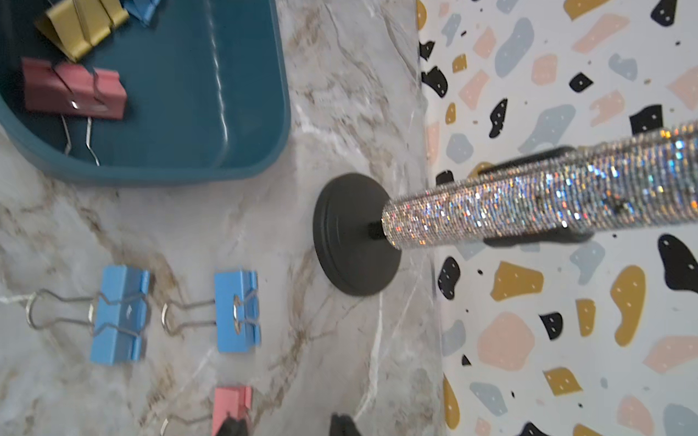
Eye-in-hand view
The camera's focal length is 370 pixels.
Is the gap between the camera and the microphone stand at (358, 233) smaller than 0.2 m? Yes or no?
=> no
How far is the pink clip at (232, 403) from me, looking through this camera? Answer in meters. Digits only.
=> 0.233
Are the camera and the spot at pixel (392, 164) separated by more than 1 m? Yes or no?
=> no
